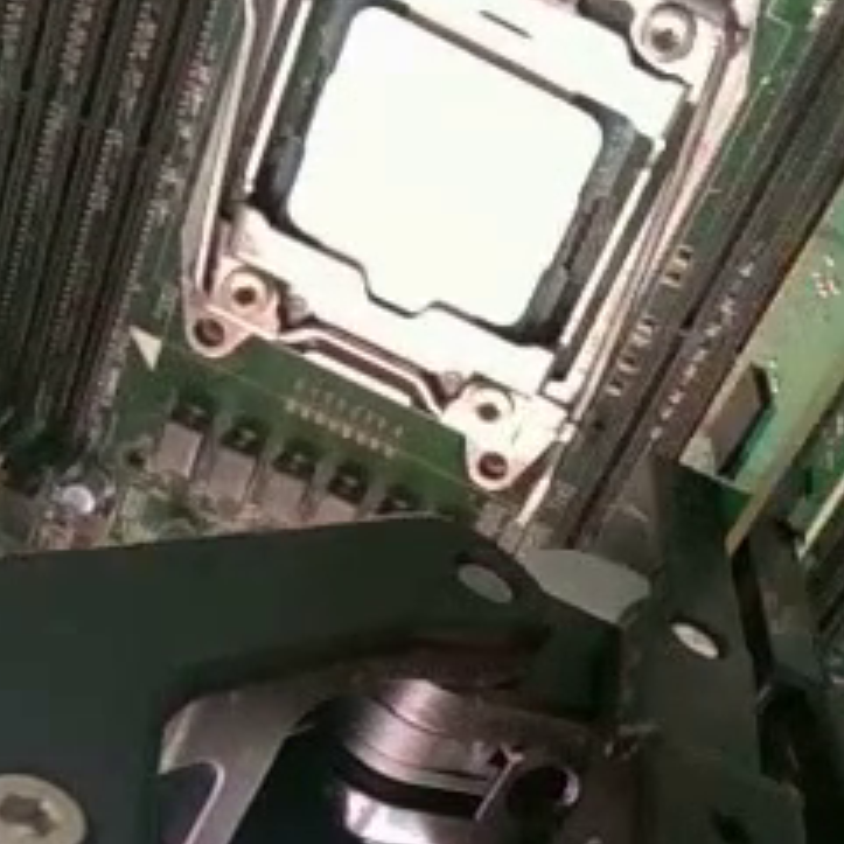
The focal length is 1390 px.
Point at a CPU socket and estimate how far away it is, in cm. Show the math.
Location: (474, 117)
Edge pixels: (239, 51), (673, 237)
Size in pixels = √((673 - 239)² + (237 - 51)²) = 472 px
True size ≈ 7.6 cm
Depth = focal length · true size / size in pixels = 1390 · 7.6 / 472 = 22.4 cm
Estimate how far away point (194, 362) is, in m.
0.254
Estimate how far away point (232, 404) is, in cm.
25.7
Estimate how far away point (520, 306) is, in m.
0.235
